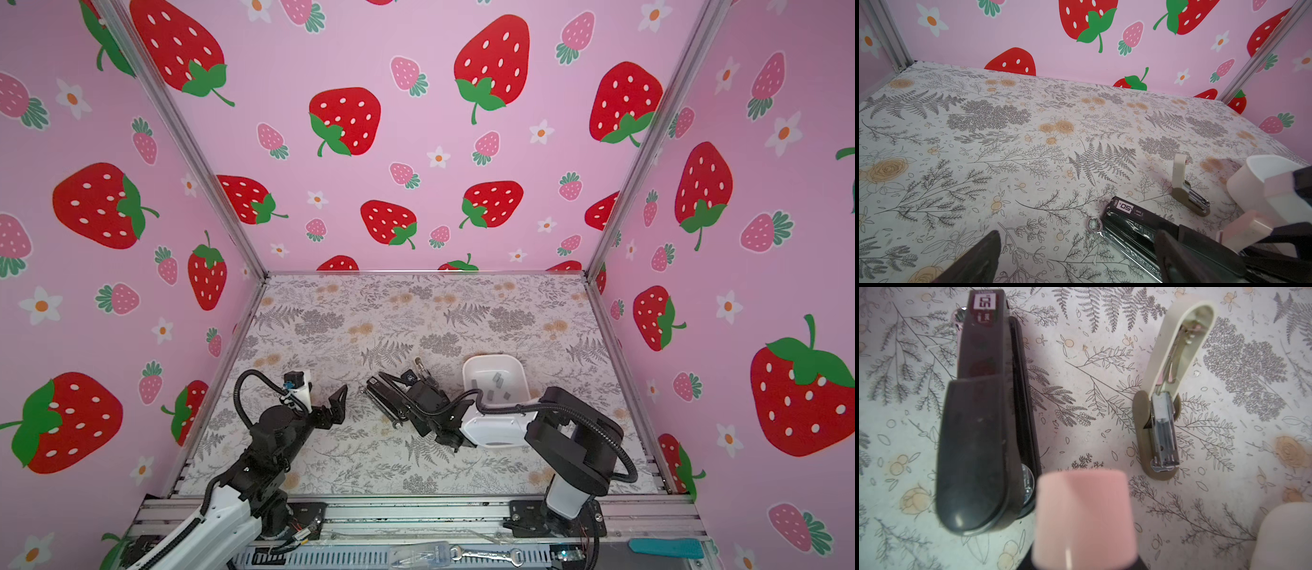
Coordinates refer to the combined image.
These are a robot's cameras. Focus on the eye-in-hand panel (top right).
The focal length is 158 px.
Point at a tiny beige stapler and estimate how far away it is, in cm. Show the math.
Pixel: (1187, 191)
Edges: (1172, 164), (1199, 215)
Size in the image = √((1199 − 1172)² + (215 − 164)²) = 58 px
True size ≈ 9.8 cm
Depth = focal length × true size ÷ size in the image = 158 × 9.8 ÷ 58 = 26.7 cm
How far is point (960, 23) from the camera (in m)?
0.418
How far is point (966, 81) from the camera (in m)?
0.404
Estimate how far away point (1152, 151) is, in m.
0.360
